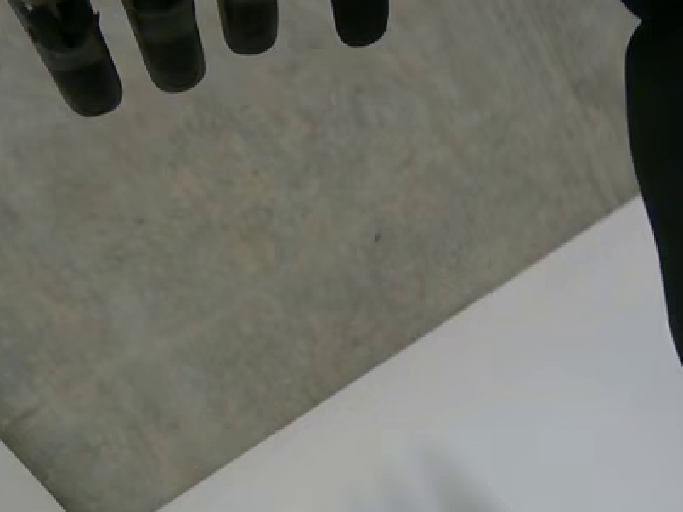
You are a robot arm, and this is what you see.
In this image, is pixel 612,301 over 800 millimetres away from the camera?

No.

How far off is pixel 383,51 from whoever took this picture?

566 millimetres.

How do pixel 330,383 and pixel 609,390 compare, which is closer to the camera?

Pixel 609,390.

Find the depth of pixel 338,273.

592 millimetres.

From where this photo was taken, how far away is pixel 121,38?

536 millimetres.

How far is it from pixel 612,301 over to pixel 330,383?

259 millimetres.

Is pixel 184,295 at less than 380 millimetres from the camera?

No.

